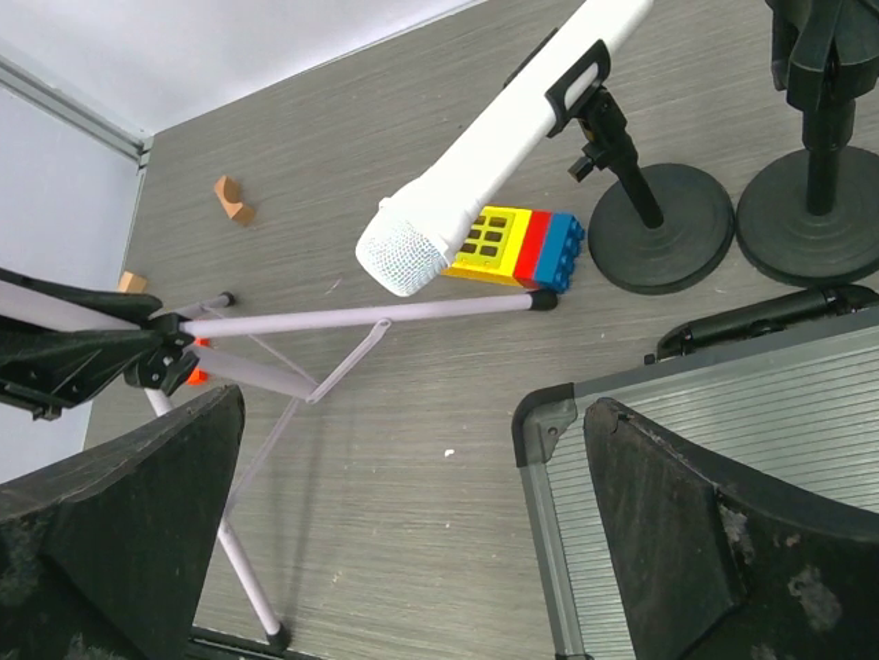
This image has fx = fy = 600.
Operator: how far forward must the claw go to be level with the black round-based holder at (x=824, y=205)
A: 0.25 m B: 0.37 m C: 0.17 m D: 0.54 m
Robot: A
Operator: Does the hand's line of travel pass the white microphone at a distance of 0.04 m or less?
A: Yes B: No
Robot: B
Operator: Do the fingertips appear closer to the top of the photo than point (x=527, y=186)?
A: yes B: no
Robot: B
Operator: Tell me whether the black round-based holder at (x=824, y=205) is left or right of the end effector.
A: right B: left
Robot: A
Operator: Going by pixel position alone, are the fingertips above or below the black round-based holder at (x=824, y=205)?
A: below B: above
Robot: A
